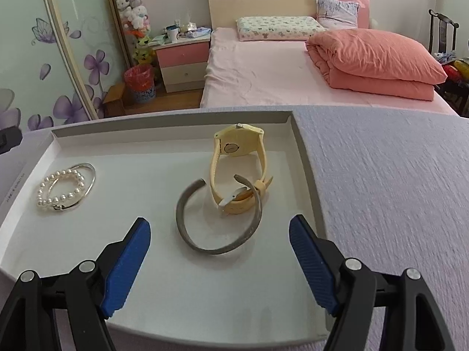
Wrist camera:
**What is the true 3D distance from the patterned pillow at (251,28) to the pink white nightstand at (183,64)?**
roughly 0.635 metres

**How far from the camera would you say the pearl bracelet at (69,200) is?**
roughly 0.203 metres

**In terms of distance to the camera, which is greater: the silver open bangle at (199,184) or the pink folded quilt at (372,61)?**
the pink folded quilt

